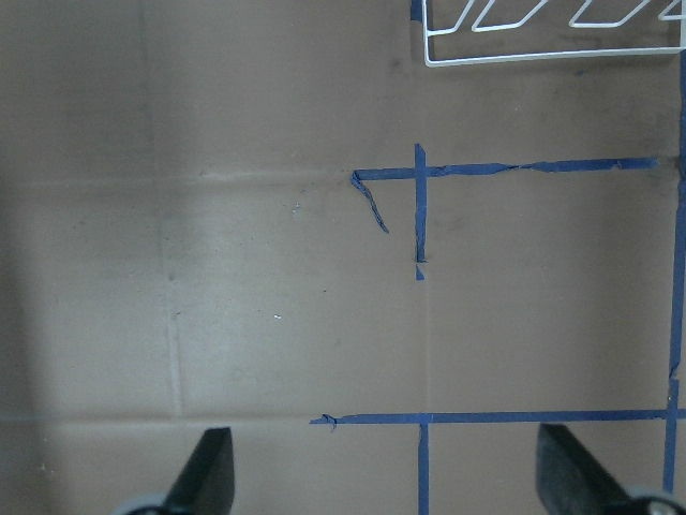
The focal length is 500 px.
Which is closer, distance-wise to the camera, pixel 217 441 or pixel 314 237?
pixel 217 441

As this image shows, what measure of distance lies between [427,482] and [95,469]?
34.4 cm

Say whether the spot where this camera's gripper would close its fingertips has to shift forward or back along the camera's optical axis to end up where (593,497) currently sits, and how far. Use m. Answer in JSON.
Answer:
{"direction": "back", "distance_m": 0.047}

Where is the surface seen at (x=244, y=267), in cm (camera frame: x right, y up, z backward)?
(-10.1, -1.3, -48.3)

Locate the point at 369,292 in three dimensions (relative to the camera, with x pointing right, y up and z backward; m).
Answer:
(0.020, -0.037, -0.480)

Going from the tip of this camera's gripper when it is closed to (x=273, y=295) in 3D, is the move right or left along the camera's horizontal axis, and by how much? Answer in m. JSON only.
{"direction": "left", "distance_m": 0.084}

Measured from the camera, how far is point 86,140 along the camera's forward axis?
47.4 cm

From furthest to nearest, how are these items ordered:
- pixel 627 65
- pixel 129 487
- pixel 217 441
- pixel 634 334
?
pixel 129 487 > pixel 634 334 > pixel 627 65 > pixel 217 441

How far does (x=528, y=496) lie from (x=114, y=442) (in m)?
0.427

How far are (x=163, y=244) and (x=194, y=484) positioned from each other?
402mm

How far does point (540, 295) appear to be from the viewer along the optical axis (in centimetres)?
47.2

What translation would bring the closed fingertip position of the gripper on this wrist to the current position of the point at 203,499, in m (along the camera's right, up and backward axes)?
(-0.045, 0.003, 0.045)

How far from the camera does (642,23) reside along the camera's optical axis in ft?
1.434

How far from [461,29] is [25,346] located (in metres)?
0.526

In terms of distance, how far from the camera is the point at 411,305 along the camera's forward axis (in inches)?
18.87

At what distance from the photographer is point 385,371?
1.604ft

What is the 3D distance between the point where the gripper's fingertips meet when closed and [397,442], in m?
0.363

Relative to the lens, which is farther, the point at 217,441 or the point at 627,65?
the point at 627,65

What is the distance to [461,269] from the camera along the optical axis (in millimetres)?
473

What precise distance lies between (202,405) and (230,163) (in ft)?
0.799

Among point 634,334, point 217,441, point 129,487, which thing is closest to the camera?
point 217,441

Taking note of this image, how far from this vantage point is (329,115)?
1.514 ft

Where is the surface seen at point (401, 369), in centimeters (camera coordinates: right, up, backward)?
(5.2, -11.3, -48.8)

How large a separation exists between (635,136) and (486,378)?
263mm

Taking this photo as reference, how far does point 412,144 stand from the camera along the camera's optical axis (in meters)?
0.461

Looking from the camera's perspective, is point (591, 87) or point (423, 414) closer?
point (591, 87)

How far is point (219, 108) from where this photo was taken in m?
0.466
